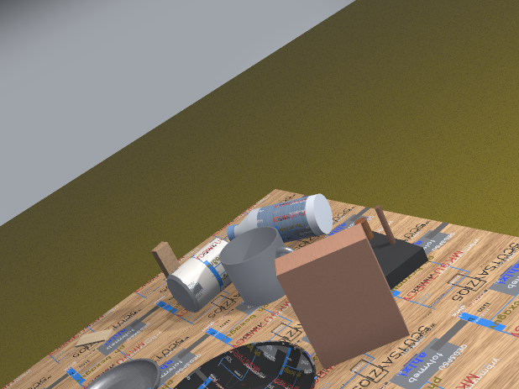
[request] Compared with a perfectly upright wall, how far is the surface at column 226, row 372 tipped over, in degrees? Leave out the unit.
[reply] 58
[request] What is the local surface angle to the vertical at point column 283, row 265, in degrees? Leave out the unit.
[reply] 90
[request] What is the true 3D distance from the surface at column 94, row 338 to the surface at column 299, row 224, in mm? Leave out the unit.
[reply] 396
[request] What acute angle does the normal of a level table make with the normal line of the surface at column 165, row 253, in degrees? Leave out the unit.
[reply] 90
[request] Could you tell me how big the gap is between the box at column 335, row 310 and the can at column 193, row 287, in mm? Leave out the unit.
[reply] 270
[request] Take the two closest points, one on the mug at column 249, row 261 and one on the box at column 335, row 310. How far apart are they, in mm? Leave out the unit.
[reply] 163
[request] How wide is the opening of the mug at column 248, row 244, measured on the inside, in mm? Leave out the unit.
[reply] 94
